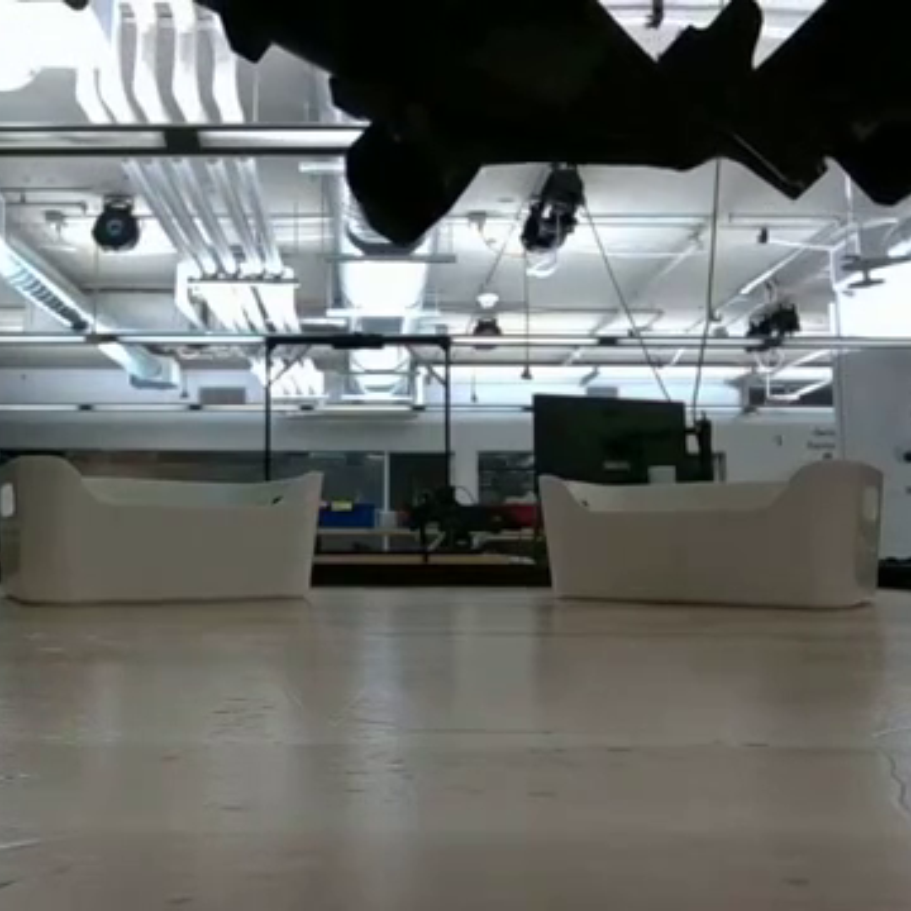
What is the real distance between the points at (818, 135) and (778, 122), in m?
0.108
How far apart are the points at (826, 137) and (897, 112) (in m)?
0.083
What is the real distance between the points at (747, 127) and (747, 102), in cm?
0.9
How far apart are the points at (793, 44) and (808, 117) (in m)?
0.022
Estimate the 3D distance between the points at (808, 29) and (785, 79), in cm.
1.6
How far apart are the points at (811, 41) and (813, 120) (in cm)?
2.4
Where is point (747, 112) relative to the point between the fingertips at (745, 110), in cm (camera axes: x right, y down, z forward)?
0.0, 0.2, -0.2
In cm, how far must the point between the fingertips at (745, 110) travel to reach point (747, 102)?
0.5
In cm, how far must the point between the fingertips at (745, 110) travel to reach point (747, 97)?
0.5
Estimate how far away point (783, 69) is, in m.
0.244
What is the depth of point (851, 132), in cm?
32.9
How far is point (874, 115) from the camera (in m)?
0.257
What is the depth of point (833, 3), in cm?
24.0
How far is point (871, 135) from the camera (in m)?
0.323
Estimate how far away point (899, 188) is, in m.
0.314
